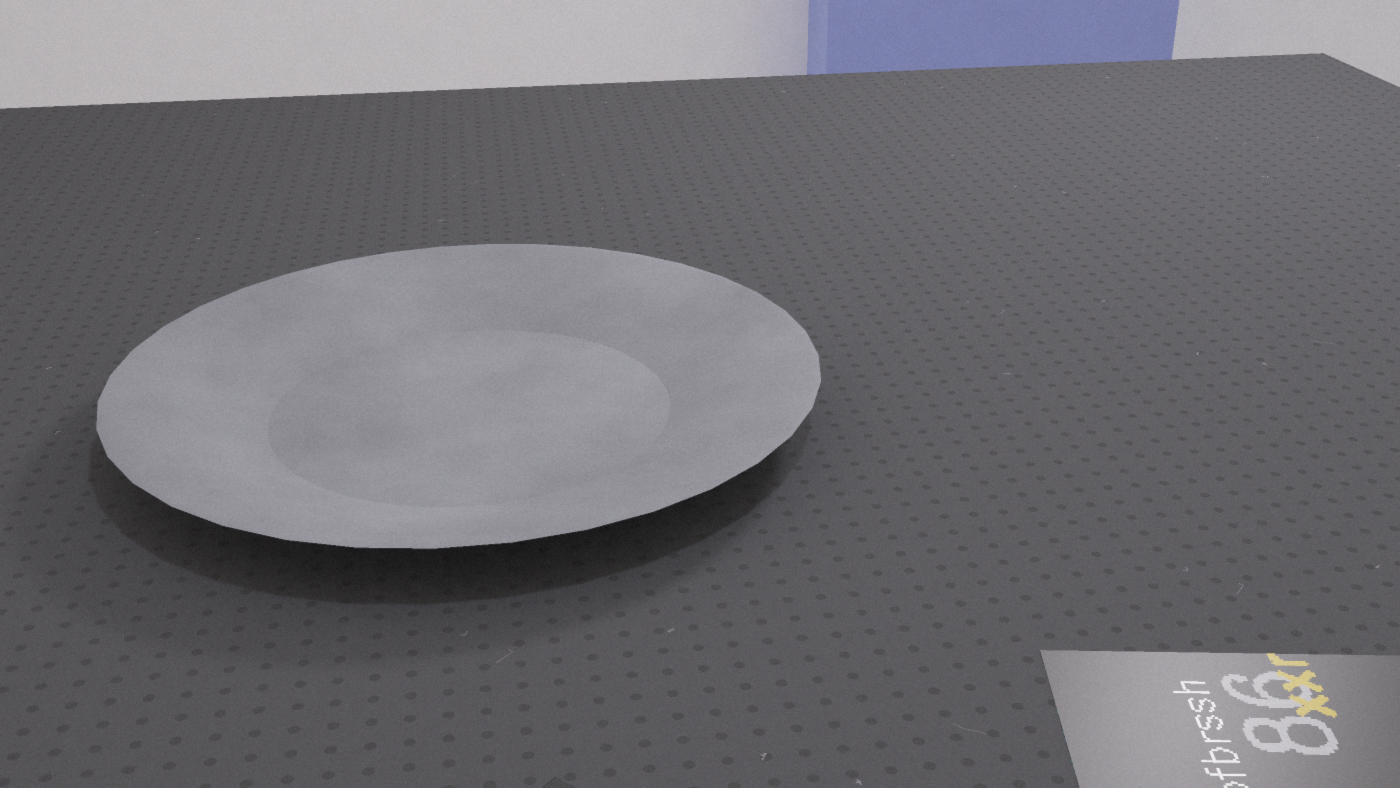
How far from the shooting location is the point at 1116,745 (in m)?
0.331

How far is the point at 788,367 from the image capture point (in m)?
0.468

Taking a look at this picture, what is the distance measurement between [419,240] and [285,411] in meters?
0.165

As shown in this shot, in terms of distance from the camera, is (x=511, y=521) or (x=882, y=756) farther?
(x=511, y=521)

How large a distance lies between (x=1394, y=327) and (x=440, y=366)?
33.0 centimetres

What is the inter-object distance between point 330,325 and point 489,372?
63mm

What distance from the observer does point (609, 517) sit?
383mm

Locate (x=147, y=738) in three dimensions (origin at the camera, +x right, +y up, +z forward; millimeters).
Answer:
(-121, -75, 335)

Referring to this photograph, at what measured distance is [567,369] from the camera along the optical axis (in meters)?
0.498

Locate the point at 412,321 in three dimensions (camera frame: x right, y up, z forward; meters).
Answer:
(-0.099, 0.025, 0.527)

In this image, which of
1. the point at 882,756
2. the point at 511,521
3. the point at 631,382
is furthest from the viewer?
the point at 631,382

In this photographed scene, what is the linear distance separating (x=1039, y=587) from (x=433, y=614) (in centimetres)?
15.2

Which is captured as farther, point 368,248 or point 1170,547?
point 368,248

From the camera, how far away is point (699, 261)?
23.54 inches

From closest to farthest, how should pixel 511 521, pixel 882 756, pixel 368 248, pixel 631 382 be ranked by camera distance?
1. pixel 882 756
2. pixel 511 521
3. pixel 631 382
4. pixel 368 248

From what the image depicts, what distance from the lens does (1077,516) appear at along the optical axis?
419 mm

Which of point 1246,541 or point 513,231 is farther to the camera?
point 513,231

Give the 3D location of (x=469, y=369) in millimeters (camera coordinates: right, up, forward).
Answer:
(-75, 8, 498)

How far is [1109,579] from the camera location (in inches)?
15.38

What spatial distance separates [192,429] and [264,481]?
0.038m

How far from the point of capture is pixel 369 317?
1.723 ft

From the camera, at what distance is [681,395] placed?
0.477 m

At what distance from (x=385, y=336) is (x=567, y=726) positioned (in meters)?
0.218
